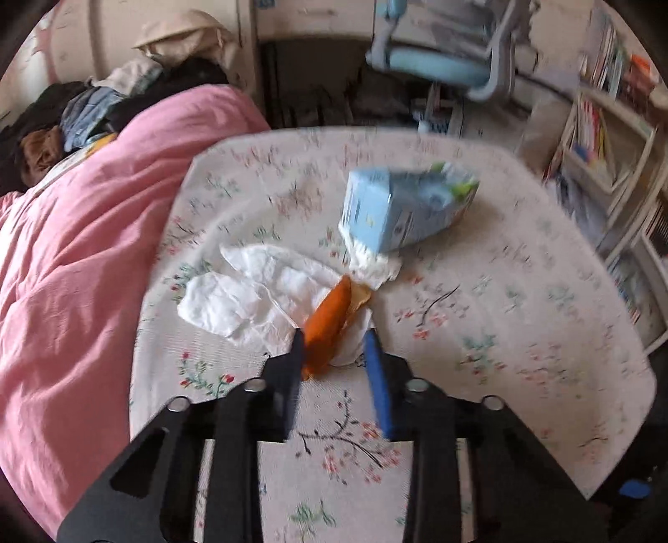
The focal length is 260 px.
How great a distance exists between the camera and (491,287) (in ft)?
0.605

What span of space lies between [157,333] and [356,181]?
0.566ft

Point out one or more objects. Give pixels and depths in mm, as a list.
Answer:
- light-blue carton (401, 209): 152 mm
- orange peel (328, 324): 141 mm
- white tissue (251, 293): 152 mm
- flowered bedspread (480, 334): 158 mm
- smaller crumpled tissue (376, 265): 181 mm

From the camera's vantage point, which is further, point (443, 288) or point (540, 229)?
point (540, 229)

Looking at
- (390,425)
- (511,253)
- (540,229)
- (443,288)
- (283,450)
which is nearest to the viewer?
(390,425)

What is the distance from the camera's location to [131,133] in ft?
0.952

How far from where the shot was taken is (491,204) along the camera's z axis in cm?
25.4

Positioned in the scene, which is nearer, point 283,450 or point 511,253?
point 283,450

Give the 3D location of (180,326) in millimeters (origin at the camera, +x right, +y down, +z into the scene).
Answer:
(-104, 37, 152)

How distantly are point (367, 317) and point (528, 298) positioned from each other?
150mm

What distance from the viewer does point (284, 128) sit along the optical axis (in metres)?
1.102

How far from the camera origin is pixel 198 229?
0.683 ft

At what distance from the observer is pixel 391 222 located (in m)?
0.156

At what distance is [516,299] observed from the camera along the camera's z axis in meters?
0.177

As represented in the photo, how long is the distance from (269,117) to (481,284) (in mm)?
1112

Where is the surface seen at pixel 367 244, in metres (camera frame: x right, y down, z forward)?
(0.025, -0.019, 0.179)

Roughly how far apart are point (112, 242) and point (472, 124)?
1237 mm

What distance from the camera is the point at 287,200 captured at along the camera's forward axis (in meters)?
0.235
